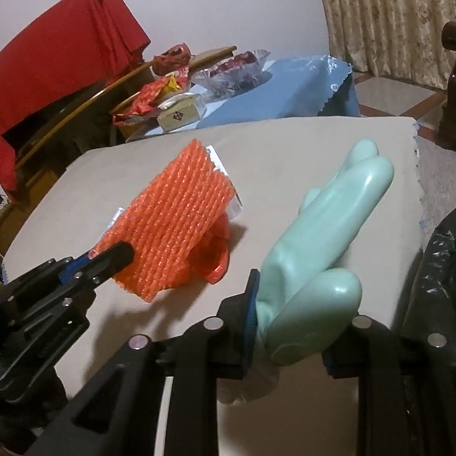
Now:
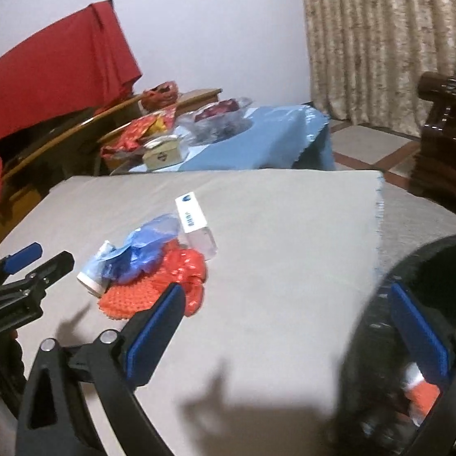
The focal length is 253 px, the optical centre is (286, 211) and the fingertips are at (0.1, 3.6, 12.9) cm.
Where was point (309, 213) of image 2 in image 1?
[343, 160]
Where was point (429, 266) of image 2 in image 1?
out of view
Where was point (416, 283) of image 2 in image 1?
out of view
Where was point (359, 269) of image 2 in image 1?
[403, 222]
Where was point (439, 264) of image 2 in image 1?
out of view
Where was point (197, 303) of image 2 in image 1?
[222, 267]
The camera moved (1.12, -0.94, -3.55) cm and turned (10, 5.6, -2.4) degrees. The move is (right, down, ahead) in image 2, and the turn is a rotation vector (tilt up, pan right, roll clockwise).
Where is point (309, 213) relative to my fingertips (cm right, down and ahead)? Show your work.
Match in image 1: (343, 160)
Lens distortion: small
Without the rotation = (343, 160) rotated by (-10, -5.6, 2.4) degrees = (318, 207)
Shift in x = 318 - 309 = 9 px, too small to triangulate
Depth by eye ≈ 38.4 cm
Right of the camera = (x - centre x) * depth / focal length = (309 - 286) * 38.4 / 253 = 3.5 cm
Down from the camera = (y - centre y) * depth / focal length = (213 - 211) * 38.4 / 253 = 0.3 cm
From the fingertips = (right, down, depth) - fingertips = (3.5, 0.3, 38.4) - (0.1, 3.6, 12.9) = (3.4, -3.3, 25.5) cm
Between the fingers? no
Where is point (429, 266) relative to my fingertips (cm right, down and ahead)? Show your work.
Match in image 1: out of view, so can't triangulate
Depth by eye ≈ 24.2 cm
Right of the camera ≈ 15.8 cm
Down from the camera ≈ 6.1 cm
From the fingertips = (right, down, depth) - fingertips = (15.8, 6.1, 24.2) - (0.1, 3.6, 12.9) = (15.7, 2.5, 11.3) cm
Between the fingers? no
